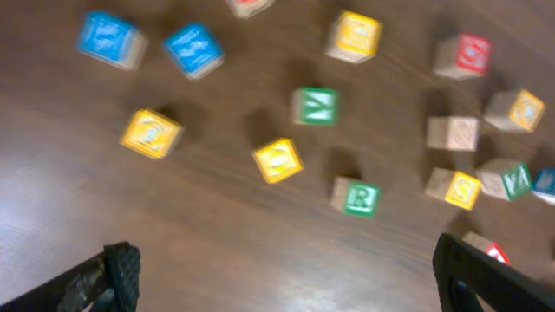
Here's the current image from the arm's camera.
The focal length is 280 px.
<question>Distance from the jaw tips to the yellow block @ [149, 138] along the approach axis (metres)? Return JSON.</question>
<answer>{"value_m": 0.137}</answer>
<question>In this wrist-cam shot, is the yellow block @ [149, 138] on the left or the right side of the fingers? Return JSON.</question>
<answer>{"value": "left"}</answer>
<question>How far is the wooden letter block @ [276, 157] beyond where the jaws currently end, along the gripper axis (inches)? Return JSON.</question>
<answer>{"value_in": 5.7}</answer>
